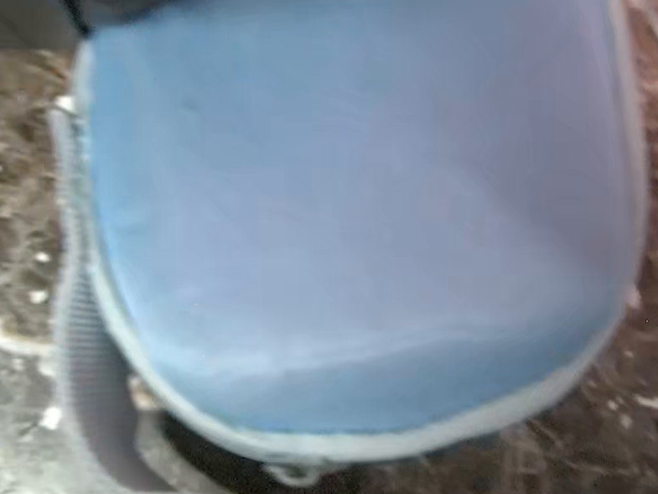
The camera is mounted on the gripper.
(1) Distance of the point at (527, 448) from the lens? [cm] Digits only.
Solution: 11.1
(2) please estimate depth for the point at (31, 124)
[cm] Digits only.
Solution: 11.6
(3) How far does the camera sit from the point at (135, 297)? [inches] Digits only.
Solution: 2.9
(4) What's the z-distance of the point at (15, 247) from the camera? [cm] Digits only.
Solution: 11.2
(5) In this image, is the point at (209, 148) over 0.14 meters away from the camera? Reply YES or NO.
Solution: NO
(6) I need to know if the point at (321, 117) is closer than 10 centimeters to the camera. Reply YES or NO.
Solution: YES
